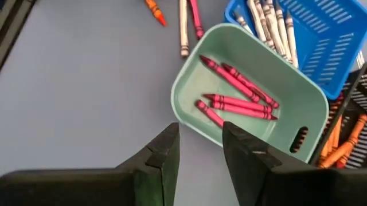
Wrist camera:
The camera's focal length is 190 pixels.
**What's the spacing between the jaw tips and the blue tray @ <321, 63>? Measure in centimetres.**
About 21.4 centimeters.

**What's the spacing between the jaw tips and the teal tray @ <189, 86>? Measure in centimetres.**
About 11.6 centimeters.

